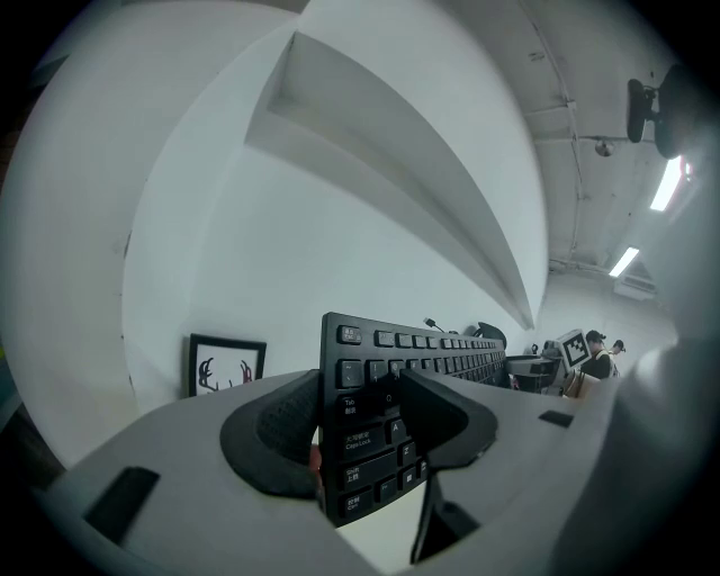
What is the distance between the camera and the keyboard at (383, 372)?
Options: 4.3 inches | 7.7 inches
4.3 inches
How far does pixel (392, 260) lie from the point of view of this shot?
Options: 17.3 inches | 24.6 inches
24.6 inches
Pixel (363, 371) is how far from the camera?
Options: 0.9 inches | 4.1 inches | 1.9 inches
4.1 inches
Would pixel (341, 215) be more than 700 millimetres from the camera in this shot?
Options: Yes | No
No
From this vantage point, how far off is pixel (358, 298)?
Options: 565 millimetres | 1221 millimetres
565 millimetres
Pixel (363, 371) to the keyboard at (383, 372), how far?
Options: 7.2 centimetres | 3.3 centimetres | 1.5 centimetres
1.5 centimetres
